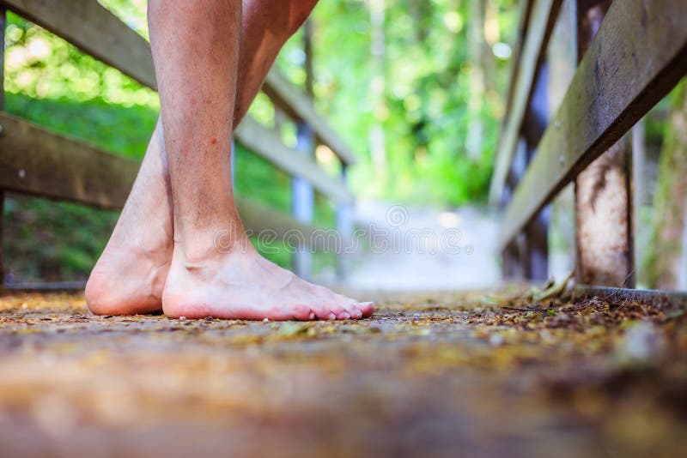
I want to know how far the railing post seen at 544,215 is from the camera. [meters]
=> 3.524 m
